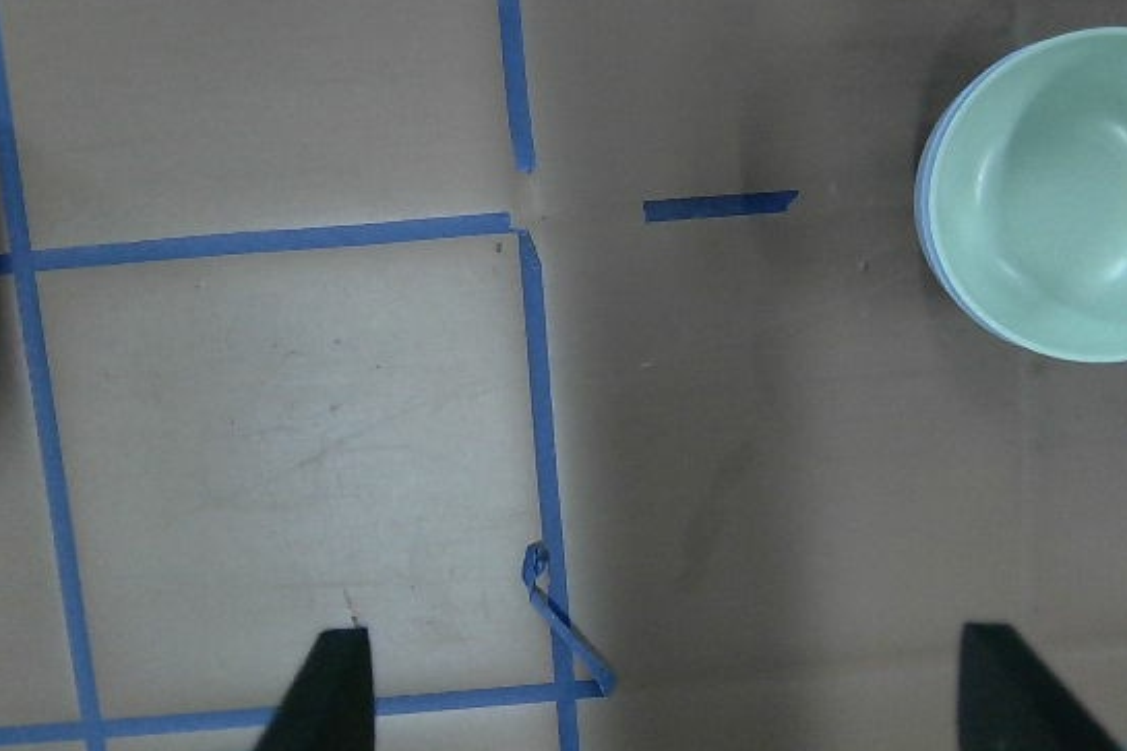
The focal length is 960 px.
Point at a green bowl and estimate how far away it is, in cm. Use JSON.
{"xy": [1097, 195], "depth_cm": 44.8}
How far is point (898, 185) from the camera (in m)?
0.46
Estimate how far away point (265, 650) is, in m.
0.48
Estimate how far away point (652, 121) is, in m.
0.45
